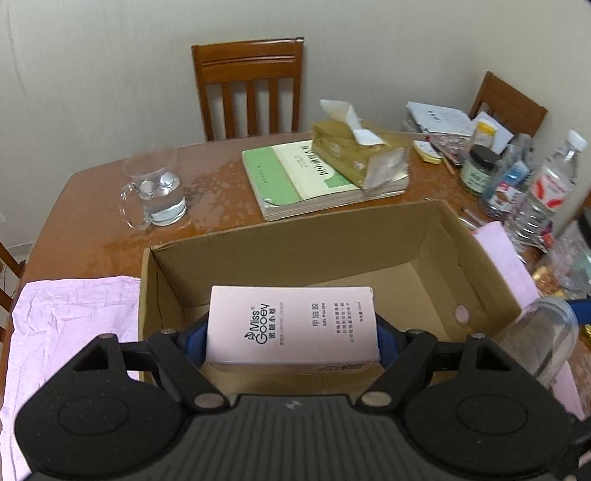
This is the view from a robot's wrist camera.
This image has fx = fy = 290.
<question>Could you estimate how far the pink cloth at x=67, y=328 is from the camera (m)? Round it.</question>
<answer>Somewhere near 0.25 m.</answer>
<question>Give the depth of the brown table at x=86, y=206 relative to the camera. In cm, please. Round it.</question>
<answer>Close to 40 cm.</answer>
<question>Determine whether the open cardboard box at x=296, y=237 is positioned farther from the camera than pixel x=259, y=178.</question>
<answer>No.</answer>
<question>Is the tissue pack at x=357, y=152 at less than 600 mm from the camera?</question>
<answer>Yes.</answer>
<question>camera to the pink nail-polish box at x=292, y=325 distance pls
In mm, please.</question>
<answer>About 125 mm.</answer>
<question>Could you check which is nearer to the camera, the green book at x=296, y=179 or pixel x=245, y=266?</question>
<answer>Pixel x=245, y=266 is the nearer one.</answer>
